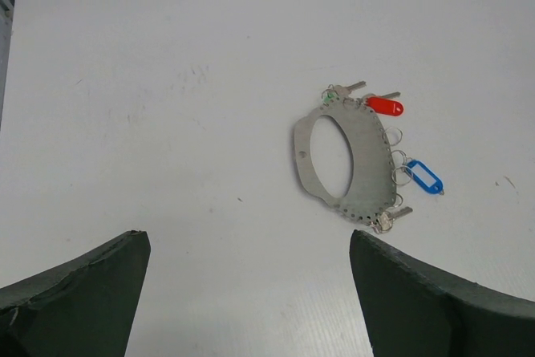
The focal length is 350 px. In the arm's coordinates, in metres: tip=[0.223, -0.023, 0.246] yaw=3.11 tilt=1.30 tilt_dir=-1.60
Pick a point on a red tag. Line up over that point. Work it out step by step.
Red tag: at (389, 107)
Where the gripper would land: (253, 303)
Offset right in the image: about 0.168 m
Offset up in the image: about 0.226 m
Image right, in the arm's axes = (cos(yaw), sin(yaw)) = (cos(3.11), sin(3.11)) = (-1.000, 0.032)
Image up, in the arm's axes = (-sin(yaw), cos(yaw)) = (-0.032, -1.000)
Move = offset right * image right + offset up * image up = 0.168 * (-1.000, 0.032) + 0.226 * (-0.032, -1.000) = (-0.175, -0.221) m
Goal = tip + move = (0.223, -0.023) + (-0.175, -0.221) = (0.048, -0.244) m
Distance to move = sqrt((-0.175)^2 + (-0.221)^2) = 0.282 m
Lined up to begin with (within 0.02 m)? 0.282 >= 0.02, so no
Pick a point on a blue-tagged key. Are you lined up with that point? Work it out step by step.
Blue-tagged key: at (422, 174)
Where the gripper would land: (253, 303)
Offset right in the image: about 0.192 m
Offset up in the image: about 0.136 m
Image right, in the arm's axes = (cos(yaw), sin(yaw)) = (cos(3.11), sin(3.11)) = (-1.000, 0.032)
Image up, in the arm's axes = (-sin(yaw), cos(yaw)) = (-0.032, -1.000)
Move = offset right * image right + offset up * image up = 0.192 * (-1.000, 0.032) + 0.136 * (-0.032, -1.000) = (-0.196, -0.130) m
Goal = tip + move = (0.223, -0.023) + (-0.196, -0.130) = (0.027, -0.153) m
Distance to move = sqrt((-0.196)^2 + (-0.130)^2) = 0.235 m
Lined up (within 0.02 m)? 0.235 >= 0.02, so no
